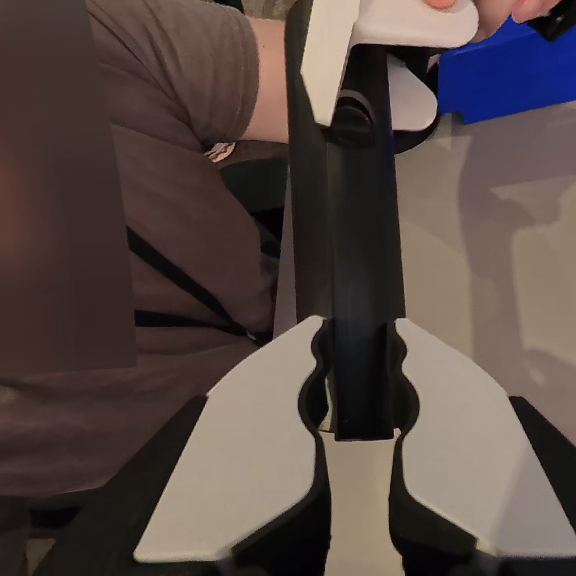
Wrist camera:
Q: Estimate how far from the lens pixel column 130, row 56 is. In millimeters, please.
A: Approximately 383 millimeters.
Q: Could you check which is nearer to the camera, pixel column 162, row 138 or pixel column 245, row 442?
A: Pixel column 245, row 442.
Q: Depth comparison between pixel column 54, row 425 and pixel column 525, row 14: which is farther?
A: Pixel column 54, row 425.
